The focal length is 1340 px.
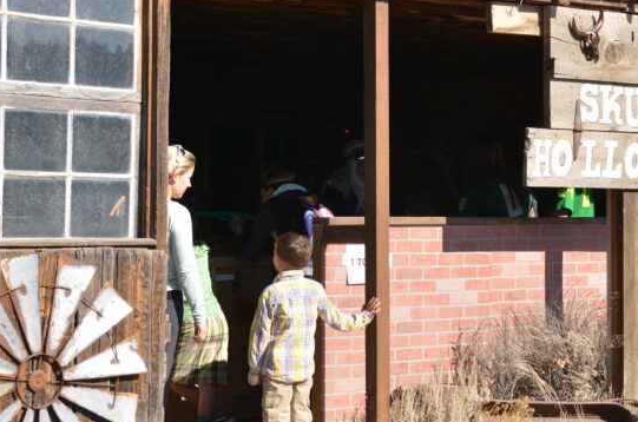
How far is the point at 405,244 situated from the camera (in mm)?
8328

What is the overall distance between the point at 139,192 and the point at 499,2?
2.78 metres

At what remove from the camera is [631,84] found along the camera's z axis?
341 inches

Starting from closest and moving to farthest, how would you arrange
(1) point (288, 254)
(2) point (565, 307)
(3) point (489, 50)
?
(1) point (288, 254)
(2) point (565, 307)
(3) point (489, 50)

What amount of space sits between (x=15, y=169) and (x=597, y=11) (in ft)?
13.3

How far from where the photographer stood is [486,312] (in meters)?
8.62

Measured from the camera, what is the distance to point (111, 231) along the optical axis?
6.61m

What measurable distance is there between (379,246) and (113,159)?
176 centimetres

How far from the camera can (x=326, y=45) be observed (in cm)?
1159

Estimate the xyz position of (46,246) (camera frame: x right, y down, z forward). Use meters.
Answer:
(-1.26, 0.17, 6.34)

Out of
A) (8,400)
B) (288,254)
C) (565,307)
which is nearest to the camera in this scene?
(8,400)

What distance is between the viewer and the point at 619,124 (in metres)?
8.56

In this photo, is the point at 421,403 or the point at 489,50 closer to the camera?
the point at 421,403

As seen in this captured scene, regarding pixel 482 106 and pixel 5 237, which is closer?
pixel 5 237

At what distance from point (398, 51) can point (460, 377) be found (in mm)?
4598

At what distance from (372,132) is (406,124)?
6.58 meters

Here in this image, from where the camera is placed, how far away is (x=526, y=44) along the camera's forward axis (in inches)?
461

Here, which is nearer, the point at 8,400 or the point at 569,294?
the point at 8,400

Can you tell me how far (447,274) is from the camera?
849 centimetres

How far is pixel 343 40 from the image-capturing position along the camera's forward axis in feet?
37.1

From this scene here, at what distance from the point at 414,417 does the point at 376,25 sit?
229cm

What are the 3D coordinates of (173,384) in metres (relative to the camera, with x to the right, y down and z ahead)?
(-0.84, 1.01, 7.90)

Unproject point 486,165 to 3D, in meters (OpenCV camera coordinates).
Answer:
(1.59, -0.43, 12.66)
